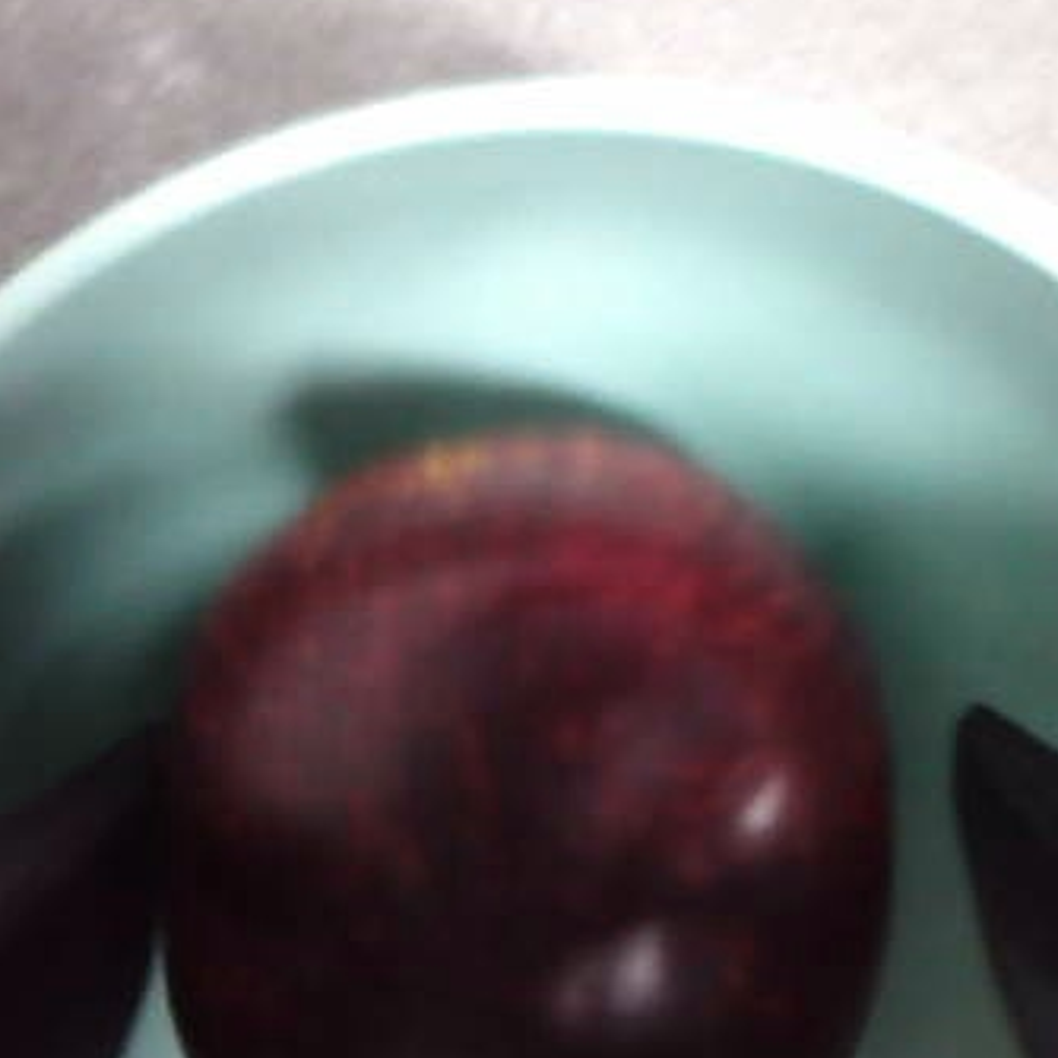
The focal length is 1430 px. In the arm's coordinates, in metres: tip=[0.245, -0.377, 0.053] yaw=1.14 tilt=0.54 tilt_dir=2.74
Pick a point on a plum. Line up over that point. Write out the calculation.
Plum: at (527, 799)
Where the gripper would land: (586, 756)
Error right in the image ~ -0.004 m
Error up in the image ~ -0.001 m
Image right, in the arm's axes = (cos(yaw), sin(yaw)) = (cos(1.14), sin(1.14)) = (0.418, 0.909)
Image up, in the arm's axes = (-sin(yaw), cos(yaw)) = (-0.909, 0.418)
Move = error right * image right + error up * image up = -0.004 * (0.418, 0.909) + (-0.001) * (-0.909, 0.418) = (-0.001, -0.004) m
Target = tip + move = (0.245, -0.377) + (-0.001, -0.004) = (0.244, -0.381) m
Distance to move = sqrt((-0.001)**2 + (-0.004)**2) = 0.004 m
Lined up already (within 0.02 m)? 0.004 < 0.02, so yes
